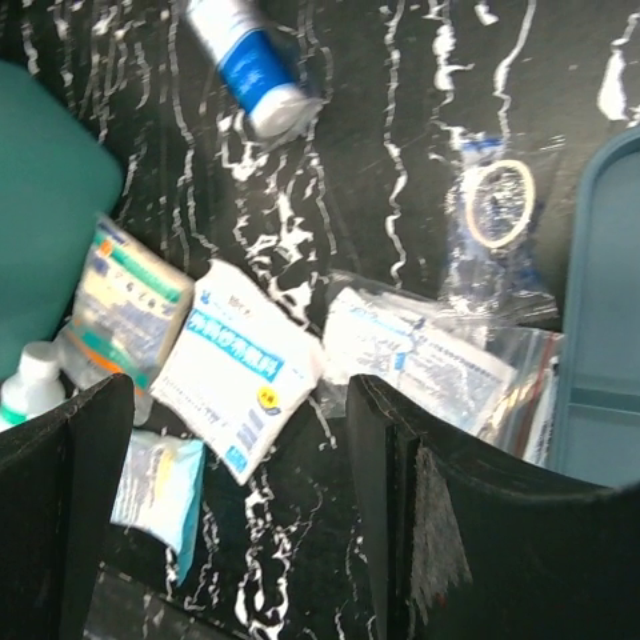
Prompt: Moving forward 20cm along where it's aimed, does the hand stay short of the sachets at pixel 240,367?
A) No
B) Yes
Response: A)

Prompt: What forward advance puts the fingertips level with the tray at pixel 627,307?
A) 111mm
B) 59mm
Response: B)

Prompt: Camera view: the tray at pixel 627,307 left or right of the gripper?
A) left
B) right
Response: B)

